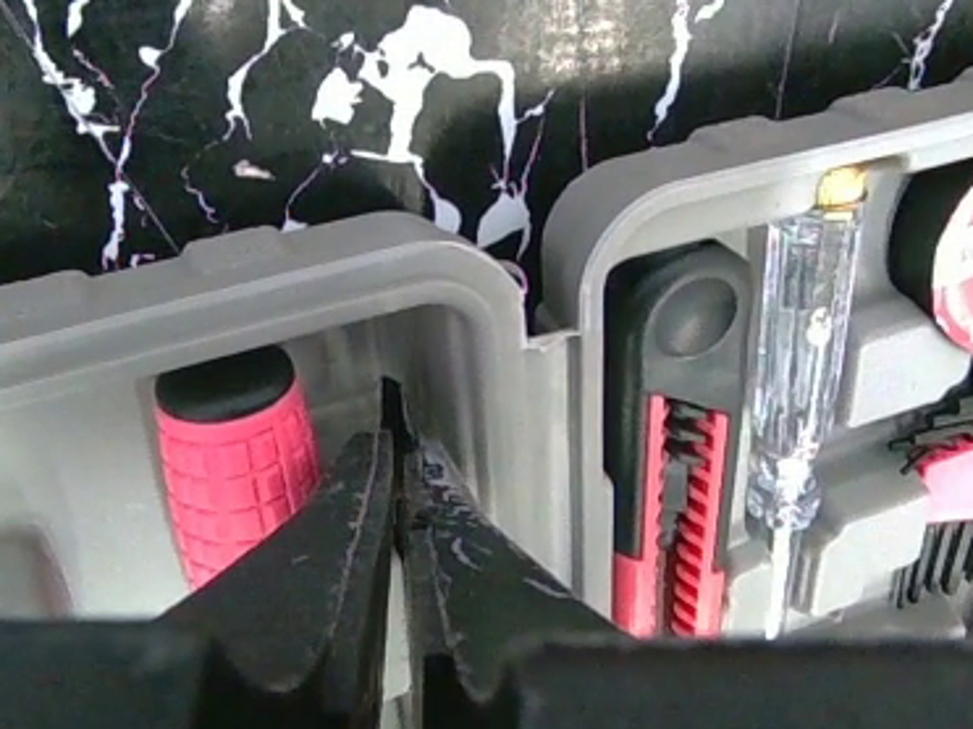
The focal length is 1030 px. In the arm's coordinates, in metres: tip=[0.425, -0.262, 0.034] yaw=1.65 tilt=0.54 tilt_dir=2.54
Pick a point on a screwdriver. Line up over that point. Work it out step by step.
Screwdriver: pixel (809, 247)
Going straight down, the gripper lands at: (354, 395)
Offset right in the picture ≈ 0.068 m
Offset up in the picture ≈ 0.025 m
Picture right, in the arm's axes = (cos(yaw), sin(yaw)) = (cos(1.65), sin(1.65)) = (-0.079, 0.997)
Picture up, in the arm's axes = (-sin(yaw), cos(yaw)) = (-0.997, -0.079)
Move = offset right × picture right + offset up × picture up = 0.068 × (-0.079, 0.997) + 0.025 × (-0.997, -0.079) = (-0.030, 0.066) m
New position = tip + move = (0.425, -0.262) + (-0.030, 0.066) = (0.395, -0.196) m
Length of the move = √((-0.030)² + 0.066²) = 0.072 m
Lined up already (within 0.02 m)? 0.072 ≥ 0.02, so no
